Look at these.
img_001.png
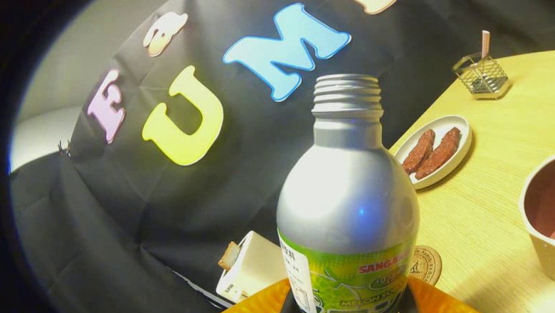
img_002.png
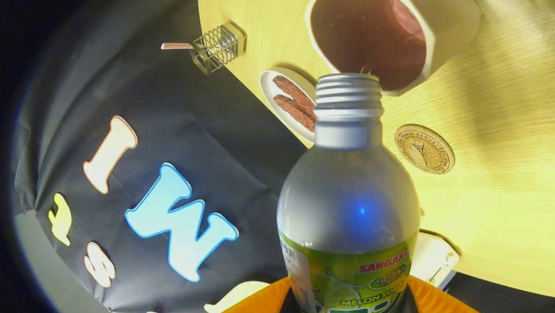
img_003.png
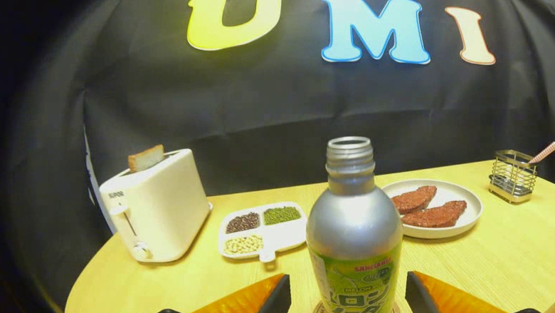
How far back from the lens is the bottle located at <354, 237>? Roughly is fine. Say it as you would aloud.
One hundred eight millimetres.
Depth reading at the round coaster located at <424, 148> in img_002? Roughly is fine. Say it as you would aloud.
Two hundred seventy-three millimetres.
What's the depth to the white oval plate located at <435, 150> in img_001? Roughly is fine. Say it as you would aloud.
Three hundred ninety-six millimetres.
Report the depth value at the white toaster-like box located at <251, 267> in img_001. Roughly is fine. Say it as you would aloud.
Four hundred nineteen millimetres.
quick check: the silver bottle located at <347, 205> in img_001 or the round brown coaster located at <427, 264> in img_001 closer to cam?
The silver bottle.
